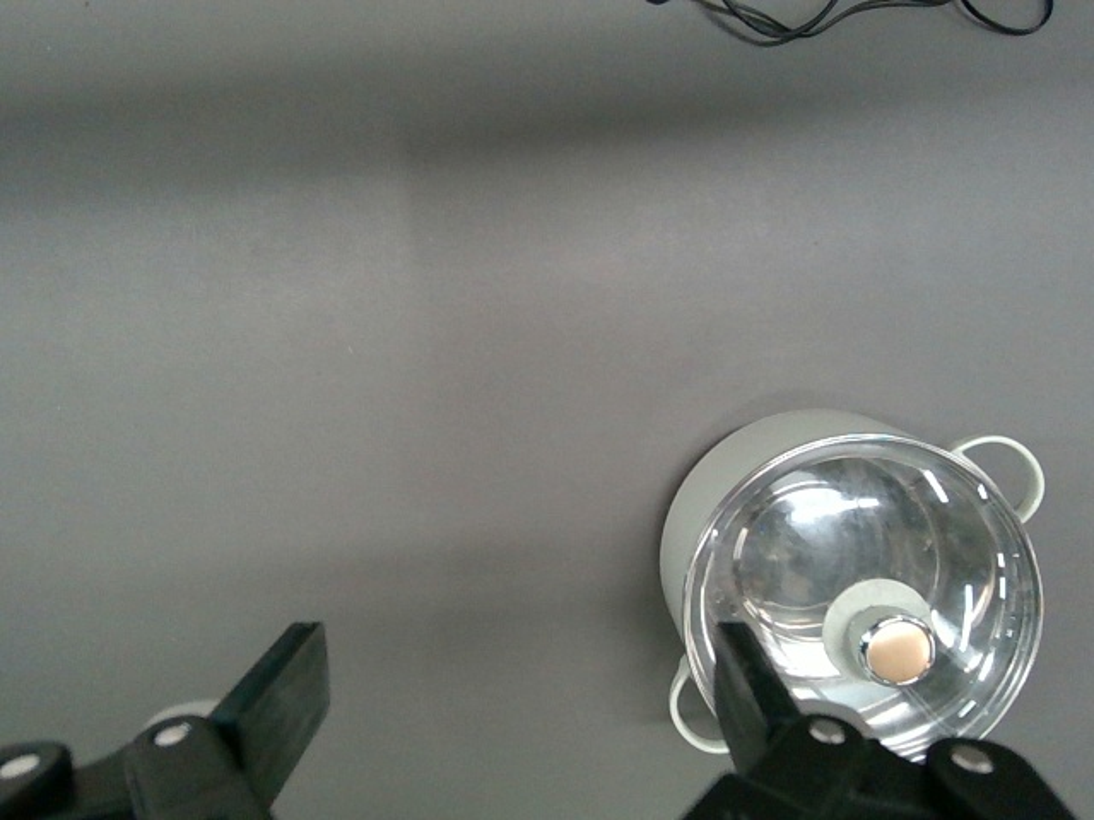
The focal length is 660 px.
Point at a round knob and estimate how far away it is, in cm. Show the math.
Position in the image: (898, 644)
Edges: (860, 650), (934, 650)
Size in pixels = 934 − 860 = 74 px
Real size ≈ 4.3 cm
Depth = focal length × real size / size in pixels = 660 × 4.3 / 74 = 38.4 cm
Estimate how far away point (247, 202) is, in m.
0.566
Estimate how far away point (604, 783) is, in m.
0.600
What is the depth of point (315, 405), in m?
0.579
